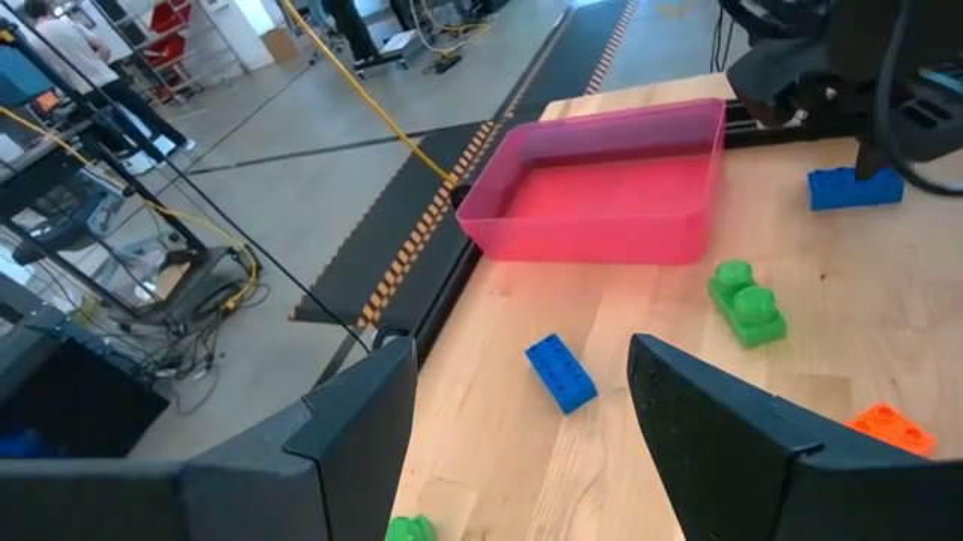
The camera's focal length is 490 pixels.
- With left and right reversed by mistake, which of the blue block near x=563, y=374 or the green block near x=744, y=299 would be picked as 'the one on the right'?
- the blue block
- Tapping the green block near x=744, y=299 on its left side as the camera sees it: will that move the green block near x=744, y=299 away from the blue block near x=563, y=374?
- yes
